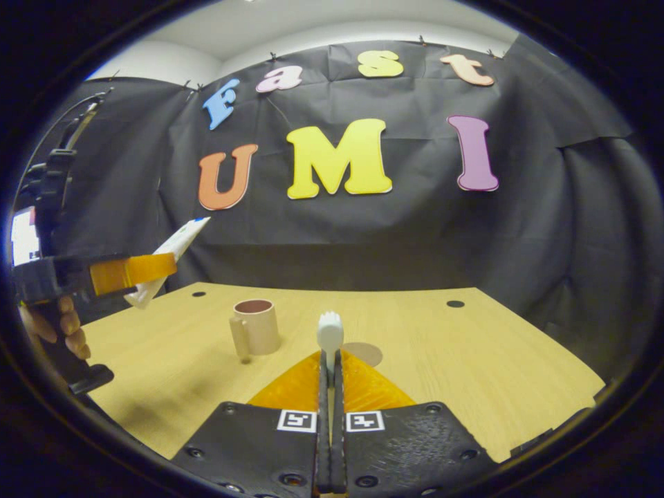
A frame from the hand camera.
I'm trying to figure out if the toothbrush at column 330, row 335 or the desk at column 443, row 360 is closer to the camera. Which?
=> the toothbrush
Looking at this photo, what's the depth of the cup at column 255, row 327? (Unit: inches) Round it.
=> about 13 inches
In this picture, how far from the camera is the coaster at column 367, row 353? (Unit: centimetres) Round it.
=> about 34 centimetres
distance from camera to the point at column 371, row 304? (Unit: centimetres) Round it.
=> about 58 centimetres
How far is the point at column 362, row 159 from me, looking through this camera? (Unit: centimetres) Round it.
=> about 65 centimetres
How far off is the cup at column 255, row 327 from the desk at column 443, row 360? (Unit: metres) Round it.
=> about 0.32 metres
